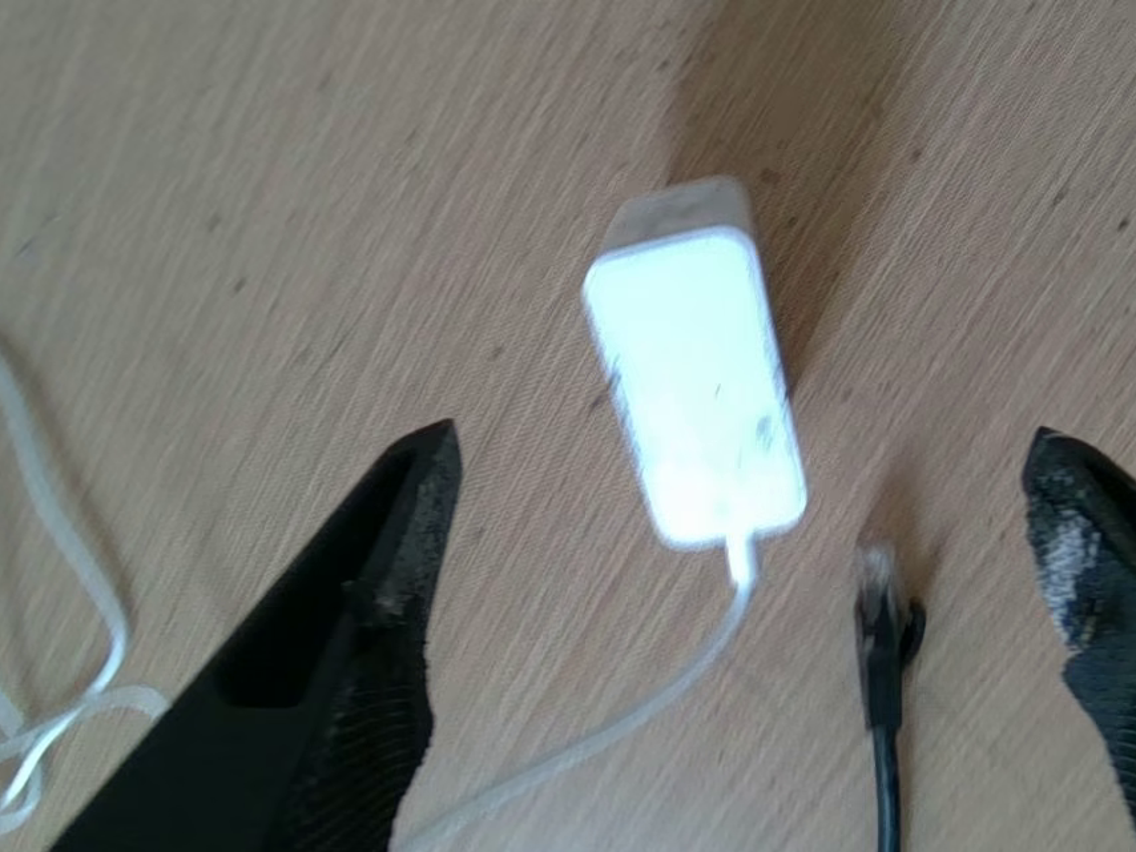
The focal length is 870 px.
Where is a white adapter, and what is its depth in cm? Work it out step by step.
Position in the image: (673, 290)
Edges: (609, 385), (776, 348)
Apparent size = √((776 − 609)² + (385 − 348)²) = 171 px
Physical size ≈ 2.8 cm
Depth = focal length × physical size ÷ apparent size = 870 × 2.8 ÷ 171 = 14.2 cm
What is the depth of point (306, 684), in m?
0.08
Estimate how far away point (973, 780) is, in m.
0.21
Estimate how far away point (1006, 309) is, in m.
0.18
